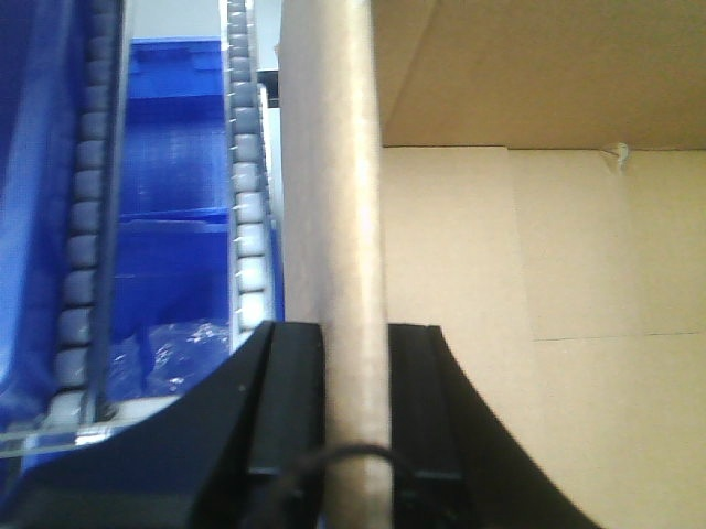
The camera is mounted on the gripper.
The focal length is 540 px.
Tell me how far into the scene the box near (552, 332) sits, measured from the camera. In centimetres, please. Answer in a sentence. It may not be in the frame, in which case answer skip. The depth at the box near (552, 332) is 33.3 centimetres.
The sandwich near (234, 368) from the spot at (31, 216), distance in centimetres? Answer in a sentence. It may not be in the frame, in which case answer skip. skip
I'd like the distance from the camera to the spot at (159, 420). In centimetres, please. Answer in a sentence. In this image, the depth of the spot at (159, 420) is roughly 7.9 centimetres.
